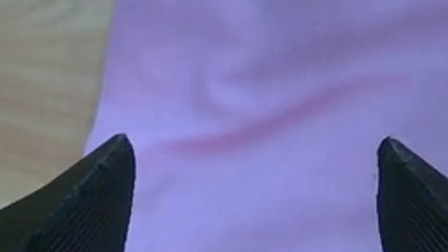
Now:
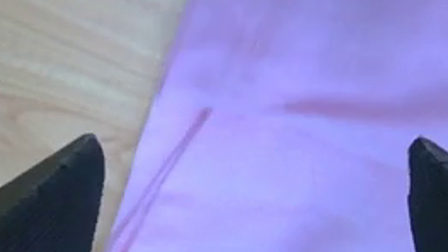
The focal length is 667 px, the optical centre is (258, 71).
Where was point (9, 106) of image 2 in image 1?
out of view
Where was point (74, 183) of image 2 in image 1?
on the gripper
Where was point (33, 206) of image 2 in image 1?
on the gripper
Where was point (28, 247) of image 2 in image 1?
on the gripper
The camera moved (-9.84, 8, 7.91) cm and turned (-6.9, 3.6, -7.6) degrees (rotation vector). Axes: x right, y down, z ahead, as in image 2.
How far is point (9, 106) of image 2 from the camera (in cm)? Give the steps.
Match in image 1: out of view, so can't triangulate
Estimated depth: about 23.4 cm
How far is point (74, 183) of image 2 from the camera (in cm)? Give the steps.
Match in image 1: it moves with the camera, so can't triangulate
Estimated depth: about 13.1 cm
